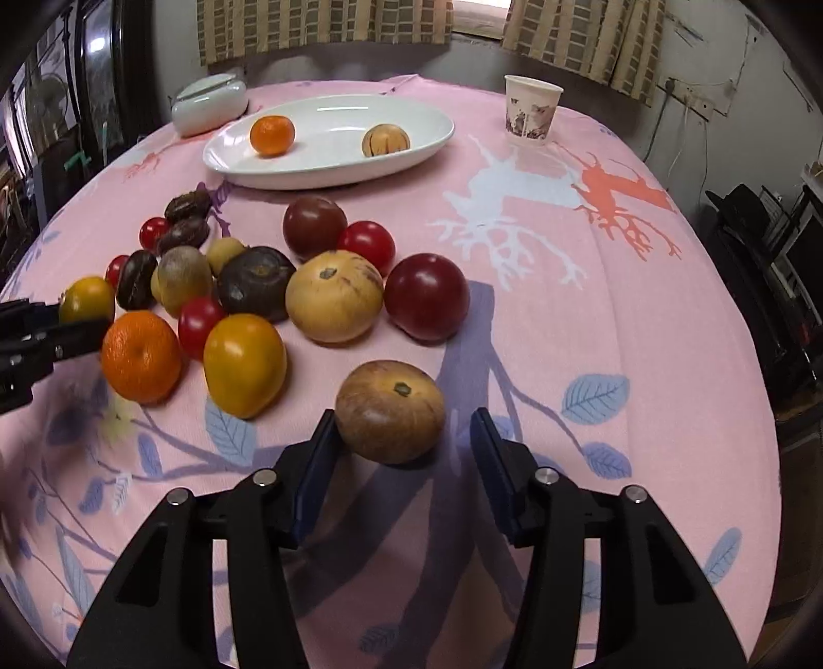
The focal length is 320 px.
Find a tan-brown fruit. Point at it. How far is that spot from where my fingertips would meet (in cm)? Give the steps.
Where the fingertips would meet: at (410, 423), depth ≈ 12.9 cm
Tan-brown fruit: at (390, 408), depth ≈ 10.0 cm
Ahead = object depth - fingertip depth = 10.0 - 12.9 = -2.9 cm
Right of the fingertips ≈ -0.7 cm
Down from the fingertips ≈ -1.3 cm
Distance = sqrt(ahead^2 + right^2 + down^2) = sqrt((-2.9)^2 + (-0.7)^2 + (-1.3)^2) = 3.3 cm
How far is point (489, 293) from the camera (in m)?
0.171
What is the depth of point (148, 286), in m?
0.147
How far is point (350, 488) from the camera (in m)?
0.112
